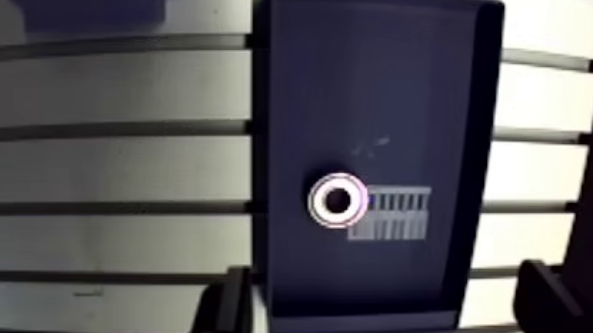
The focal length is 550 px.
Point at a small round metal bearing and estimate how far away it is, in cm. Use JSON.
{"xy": [337, 197], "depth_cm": 32.4}
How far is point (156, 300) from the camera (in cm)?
35.5
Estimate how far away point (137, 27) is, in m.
0.285
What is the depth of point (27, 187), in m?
0.316
